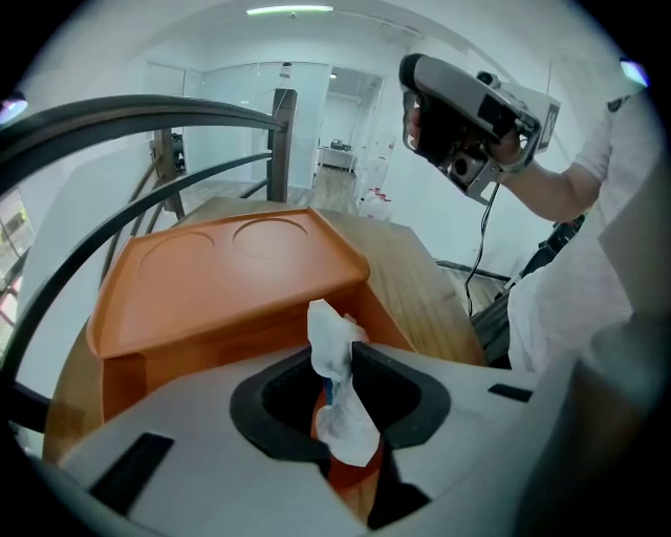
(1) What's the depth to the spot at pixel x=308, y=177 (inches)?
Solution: 133.6 in
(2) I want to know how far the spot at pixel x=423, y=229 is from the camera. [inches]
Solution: 69.3 in
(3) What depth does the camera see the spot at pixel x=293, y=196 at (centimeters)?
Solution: 286.8 cm
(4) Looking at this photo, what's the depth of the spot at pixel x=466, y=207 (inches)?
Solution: 57.4 in
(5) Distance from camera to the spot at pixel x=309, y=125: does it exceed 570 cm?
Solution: No
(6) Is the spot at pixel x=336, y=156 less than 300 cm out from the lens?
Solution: No
